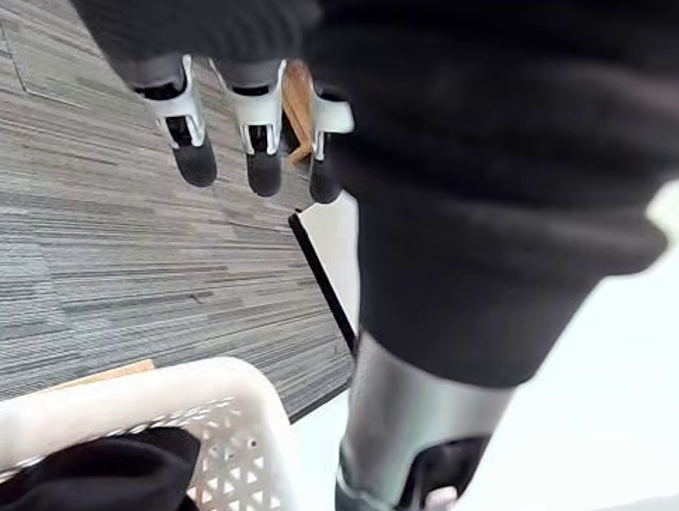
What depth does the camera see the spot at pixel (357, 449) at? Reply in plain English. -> The depth is 7.9 centimetres.
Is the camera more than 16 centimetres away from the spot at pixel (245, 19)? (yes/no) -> no
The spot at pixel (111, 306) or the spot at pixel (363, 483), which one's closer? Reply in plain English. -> Should be the spot at pixel (363, 483).
